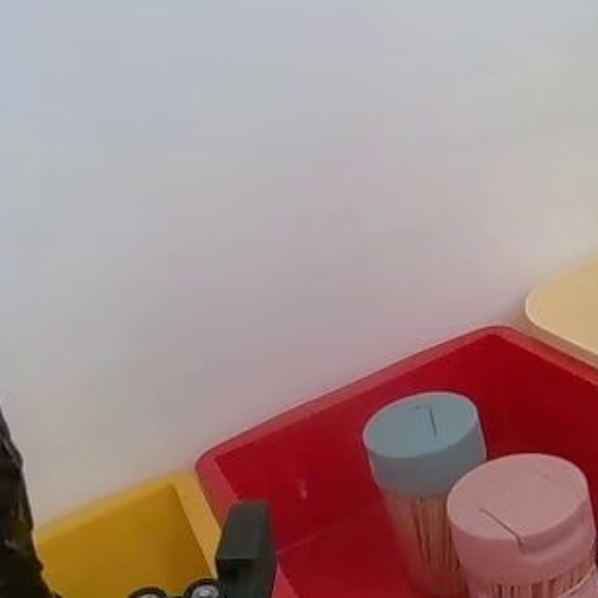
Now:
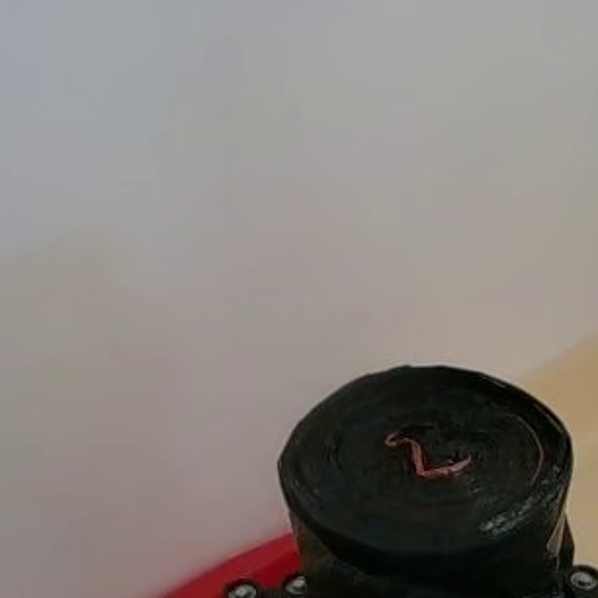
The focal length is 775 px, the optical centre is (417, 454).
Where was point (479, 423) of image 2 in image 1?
moved
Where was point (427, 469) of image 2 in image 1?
moved
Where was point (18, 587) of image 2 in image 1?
[235, 346]
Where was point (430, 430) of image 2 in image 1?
moved
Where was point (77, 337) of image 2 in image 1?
[274, 102]
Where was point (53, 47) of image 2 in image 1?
out of view
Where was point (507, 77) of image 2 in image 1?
out of view
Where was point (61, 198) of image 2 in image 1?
out of view
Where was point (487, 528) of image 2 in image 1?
moved
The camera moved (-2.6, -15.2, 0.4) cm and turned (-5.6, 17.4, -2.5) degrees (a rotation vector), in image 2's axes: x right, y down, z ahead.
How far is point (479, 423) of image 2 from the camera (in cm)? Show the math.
Match in image 1: it moved, so can't triangulate
Depth ~ 13.4 cm
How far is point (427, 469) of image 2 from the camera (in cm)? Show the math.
Match in image 1: it moved, so can't triangulate
Depth ~ 12.6 cm
